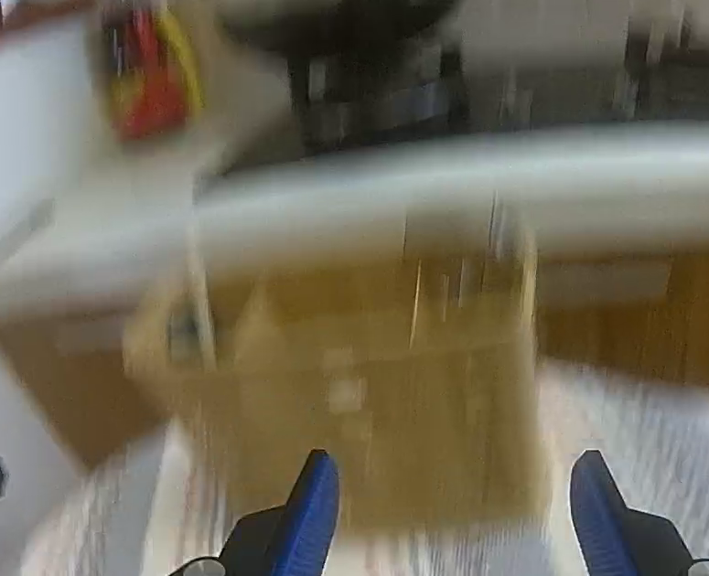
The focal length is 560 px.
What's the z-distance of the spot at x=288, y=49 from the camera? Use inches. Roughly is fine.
approx. 23 inches

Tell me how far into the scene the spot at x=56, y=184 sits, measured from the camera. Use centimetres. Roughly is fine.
approx. 77 centimetres

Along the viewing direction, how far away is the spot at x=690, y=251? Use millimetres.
approx. 375 millimetres

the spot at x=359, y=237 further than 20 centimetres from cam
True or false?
true

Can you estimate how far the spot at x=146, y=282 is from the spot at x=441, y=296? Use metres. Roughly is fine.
approx. 0.33 metres

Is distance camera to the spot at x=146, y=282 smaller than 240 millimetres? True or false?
false

